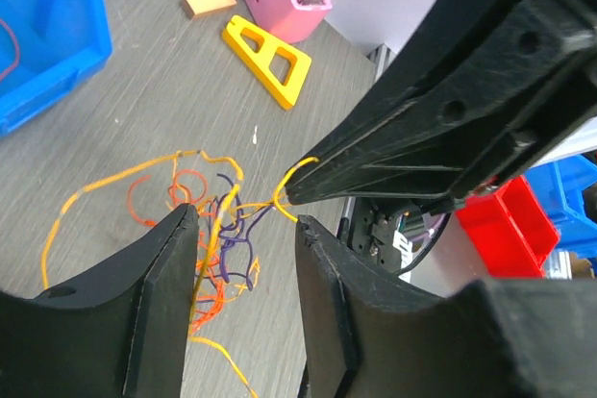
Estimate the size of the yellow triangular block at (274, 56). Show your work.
Physical size ~ 12.5 cm
Endpoints: (238, 15), (301, 88)
Size in pixels = sqrt((301 - 238)**2 + (88 - 15)**2) = 96 px
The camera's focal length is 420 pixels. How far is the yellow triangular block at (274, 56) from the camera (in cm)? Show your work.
Depth = focal length * physical size / size in pixels = 420 * 12.5 / 96 = 54.7 cm
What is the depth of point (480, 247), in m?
0.670
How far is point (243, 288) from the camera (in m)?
0.423
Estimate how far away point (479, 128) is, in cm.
17.0
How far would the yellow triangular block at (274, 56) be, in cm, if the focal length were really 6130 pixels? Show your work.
Depth = focal length * physical size / size in pixels = 6130 * 12.5 / 96 = 798.2 cm
